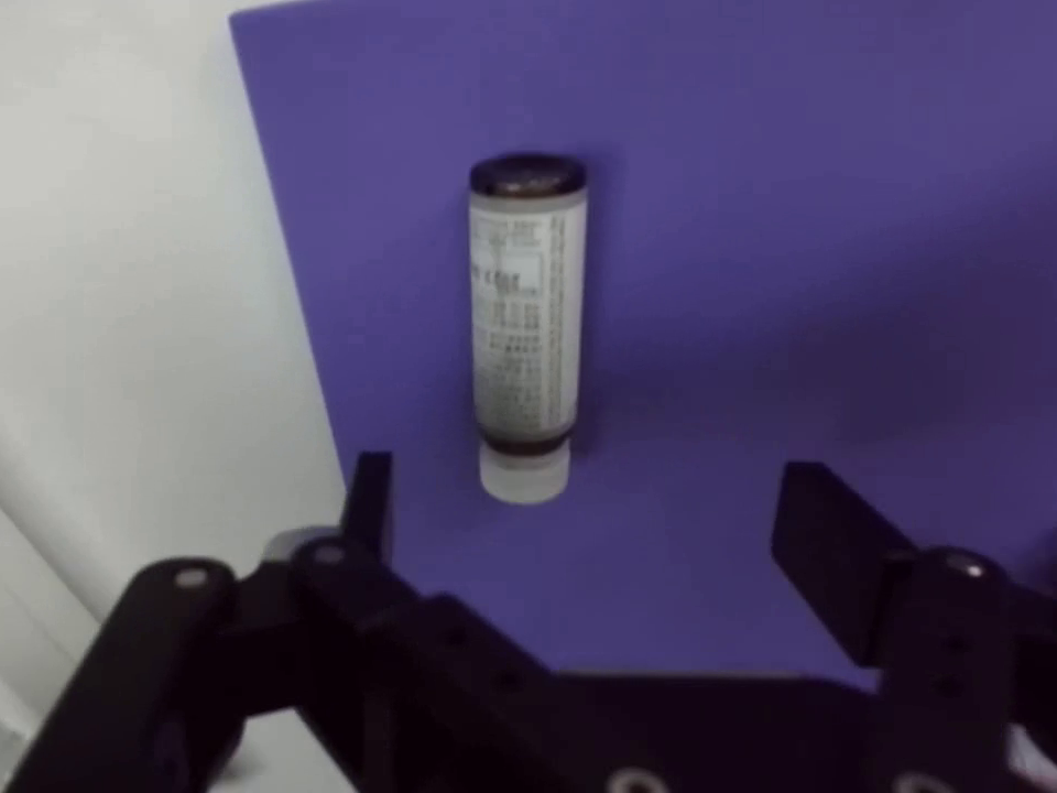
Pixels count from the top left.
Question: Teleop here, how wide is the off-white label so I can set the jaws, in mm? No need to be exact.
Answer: ~23 millimeters

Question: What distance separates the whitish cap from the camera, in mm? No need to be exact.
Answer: ~194 millimeters

